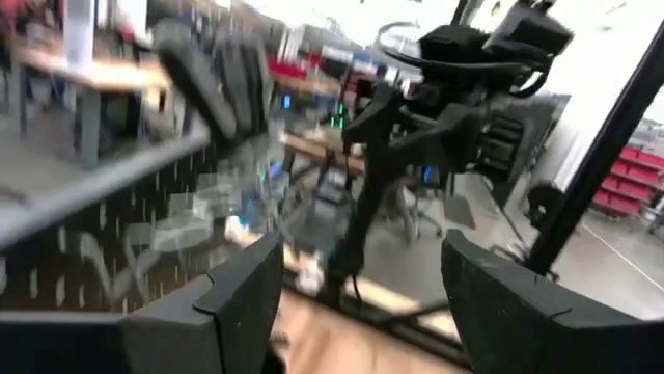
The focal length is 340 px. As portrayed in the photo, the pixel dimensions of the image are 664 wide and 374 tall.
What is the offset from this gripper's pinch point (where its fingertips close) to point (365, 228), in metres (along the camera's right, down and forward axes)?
(0.055, 0.060, 0.586)

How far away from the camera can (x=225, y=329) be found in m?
0.061

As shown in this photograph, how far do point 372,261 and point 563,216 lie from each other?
2201mm

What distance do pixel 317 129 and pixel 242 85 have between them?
2.021 m

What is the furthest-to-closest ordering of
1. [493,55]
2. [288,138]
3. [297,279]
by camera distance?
[288,138] → [297,279] → [493,55]

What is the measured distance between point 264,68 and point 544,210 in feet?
10.193

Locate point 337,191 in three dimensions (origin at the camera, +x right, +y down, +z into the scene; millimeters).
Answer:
(33, 20, 3270)

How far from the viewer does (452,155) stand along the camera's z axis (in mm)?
287

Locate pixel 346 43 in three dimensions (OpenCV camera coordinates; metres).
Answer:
(0.179, -2.234, 5.116)

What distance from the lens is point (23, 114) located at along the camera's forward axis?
9.692ft

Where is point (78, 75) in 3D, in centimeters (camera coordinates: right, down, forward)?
(-179.6, -80.1, 233.1)

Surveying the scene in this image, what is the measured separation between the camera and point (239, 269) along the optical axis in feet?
0.251

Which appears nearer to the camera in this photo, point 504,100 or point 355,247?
point 504,100

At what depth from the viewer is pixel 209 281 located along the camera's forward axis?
0.229 ft

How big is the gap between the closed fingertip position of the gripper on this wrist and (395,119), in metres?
0.245

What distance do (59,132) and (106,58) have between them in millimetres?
844

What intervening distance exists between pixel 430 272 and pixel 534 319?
296.8cm

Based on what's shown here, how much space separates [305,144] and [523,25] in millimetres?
1811

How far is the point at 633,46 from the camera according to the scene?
4241 millimetres

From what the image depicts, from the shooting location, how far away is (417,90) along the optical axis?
0.332 metres

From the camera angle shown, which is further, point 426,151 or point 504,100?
point 504,100

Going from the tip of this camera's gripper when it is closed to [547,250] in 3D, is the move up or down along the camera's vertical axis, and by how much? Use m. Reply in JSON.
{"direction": "down", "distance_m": 0.095}

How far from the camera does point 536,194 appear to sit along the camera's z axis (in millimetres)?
2828

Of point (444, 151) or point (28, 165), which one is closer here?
point (444, 151)

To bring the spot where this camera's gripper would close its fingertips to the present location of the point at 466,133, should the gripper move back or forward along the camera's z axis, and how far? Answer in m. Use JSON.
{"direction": "forward", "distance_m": 0.170}

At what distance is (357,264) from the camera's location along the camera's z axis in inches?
29.27

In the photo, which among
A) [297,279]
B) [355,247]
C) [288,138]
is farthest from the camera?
[288,138]
